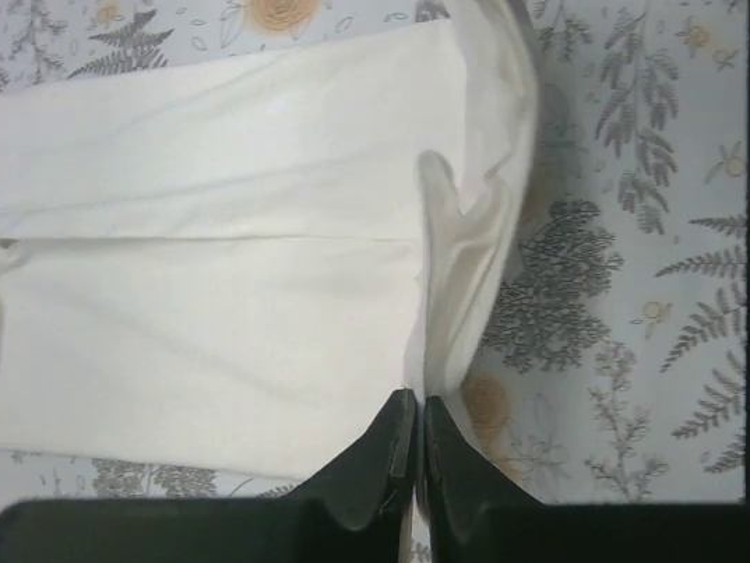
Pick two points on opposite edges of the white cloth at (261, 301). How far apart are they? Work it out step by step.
Real size ≈ 23.1 cm
Edge pixels: (261, 55), (261, 472)
Size in pixels = 472 − 55 = 417 px
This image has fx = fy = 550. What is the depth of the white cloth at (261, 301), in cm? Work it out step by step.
Depth = focal length × real size ÷ size in pixels = 550 × 23.1 ÷ 417 = 30.5 cm
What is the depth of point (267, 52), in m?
0.305
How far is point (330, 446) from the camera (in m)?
0.280
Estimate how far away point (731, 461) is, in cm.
23.4
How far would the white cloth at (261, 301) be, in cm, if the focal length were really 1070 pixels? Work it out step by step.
Depth = focal length × real size ÷ size in pixels = 1070 × 23.1 ÷ 417 = 59.3 cm
